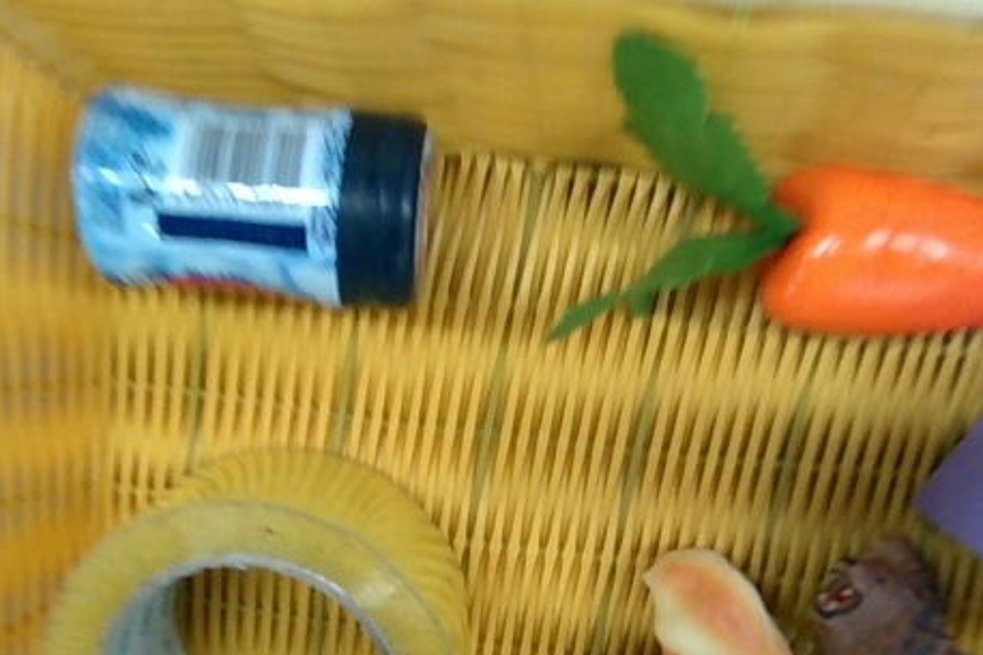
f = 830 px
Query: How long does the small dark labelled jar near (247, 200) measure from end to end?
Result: about 8.0cm
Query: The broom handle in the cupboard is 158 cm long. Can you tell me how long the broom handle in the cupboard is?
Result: The broom handle is 158 cm long.
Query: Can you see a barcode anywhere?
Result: Yes, there is one.
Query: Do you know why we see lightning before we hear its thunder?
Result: Light travels much faster through air than sound does.
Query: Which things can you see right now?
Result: A blue container with a dark lid, a carrot, a roll of tape, a seashell-like object, a brown animal figure, a purple object and a woven basket.
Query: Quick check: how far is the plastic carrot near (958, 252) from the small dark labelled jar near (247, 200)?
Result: about 17.0cm
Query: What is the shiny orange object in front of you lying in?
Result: It is lying in a yellow woven basket.
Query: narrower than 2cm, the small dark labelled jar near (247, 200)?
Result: no
